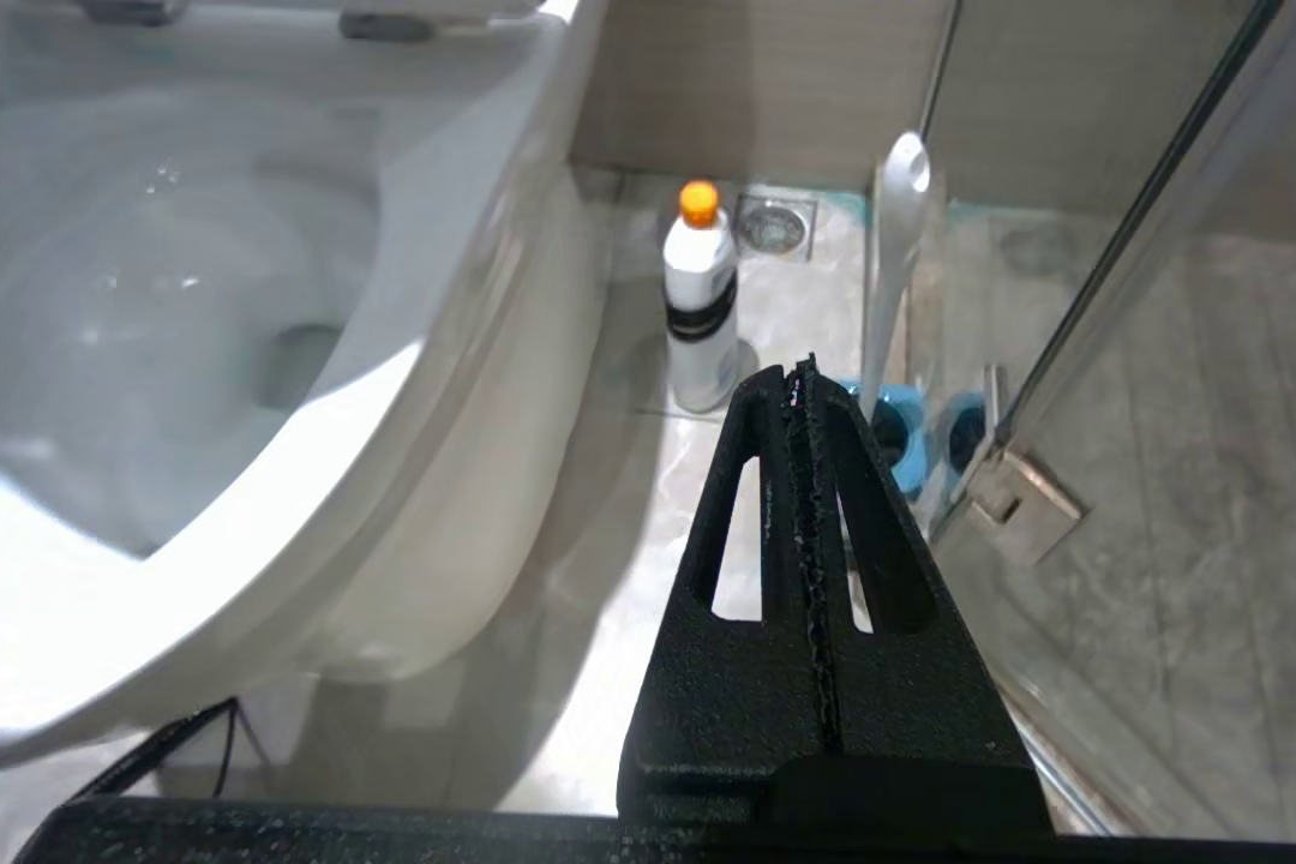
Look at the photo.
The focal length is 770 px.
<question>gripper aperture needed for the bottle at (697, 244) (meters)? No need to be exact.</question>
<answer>around 0.07m</answer>
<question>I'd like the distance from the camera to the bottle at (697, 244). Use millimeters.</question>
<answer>around 642mm</answer>
